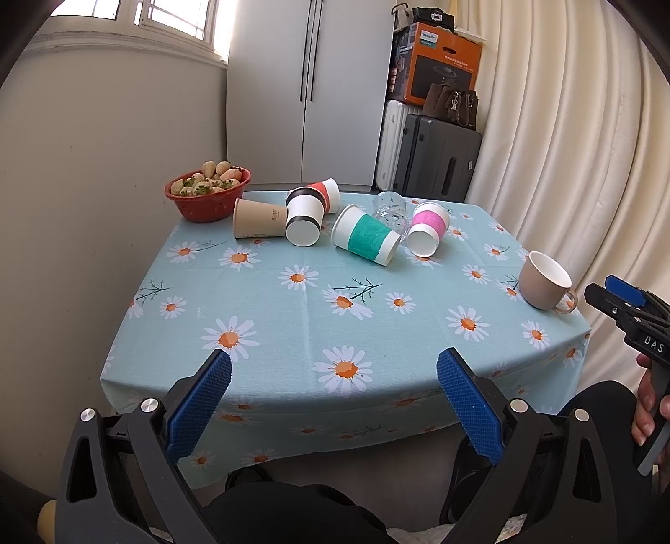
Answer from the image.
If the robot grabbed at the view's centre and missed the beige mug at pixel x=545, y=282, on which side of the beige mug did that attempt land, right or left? left
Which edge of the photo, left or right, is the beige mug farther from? left
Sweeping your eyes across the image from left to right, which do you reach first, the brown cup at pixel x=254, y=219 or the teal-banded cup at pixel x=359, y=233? the brown cup
